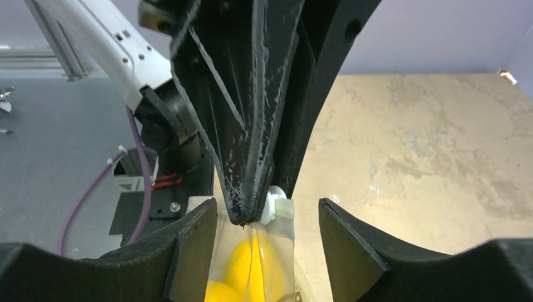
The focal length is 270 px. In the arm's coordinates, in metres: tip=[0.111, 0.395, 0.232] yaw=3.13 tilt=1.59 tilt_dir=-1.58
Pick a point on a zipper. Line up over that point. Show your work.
Zipper: pixel (270, 206)
Where the gripper would land: (268, 202)
Offset right in the image ≈ 0.000 m
Offset up in the image ≈ -0.028 m
Image right, in the arm's axes = (cos(yaw), sin(yaw)) = (cos(3.13), sin(3.13)) = (-1.000, 0.012)
Image up, in the arm's axes = (-sin(yaw), cos(yaw)) = (-0.012, -1.000)
Move = offset right · image right + offset up · image up = 0.000 · (-1.000, 0.012) + (-0.028) · (-0.012, -1.000) = (0.000, 0.028) m
New position = tip + move = (0.111, 0.395) + (0.000, 0.028) = (0.111, 0.423) m
Distance to move = √(0.000² + 0.028²) = 0.028 m
Lined up before the move (within 0.02 m)? 0.028 ≥ 0.02, so no
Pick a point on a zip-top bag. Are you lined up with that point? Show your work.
Zip-top bag: pixel (280, 248)
Where the gripper would land: (268, 202)
Offset right in the image ≈ 0.003 m
Offset up in the image ≈ -0.039 m
Image right, in the arm's axes = (cos(yaw), sin(yaw)) = (cos(3.13), sin(3.13)) = (-1.000, 0.012)
Image up, in the arm's axes = (-sin(yaw), cos(yaw)) = (-0.012, -1.000)
Move = offset right · image right + offset up · image up = 0.003 · (-1.000, 0.012) + (-0.039) · (-0.012, -1.000) = (-0.003, 0.039) m
New position = tip + move = (0.111, 0.395) + (-0.003, 0.039) = (0.108, 0.434) m
Distance to move = √((-0.003)² + 0.039²) = 0.039 m
Lined up (within 0.02 m)? 0.039 ≥ 0.02, so no
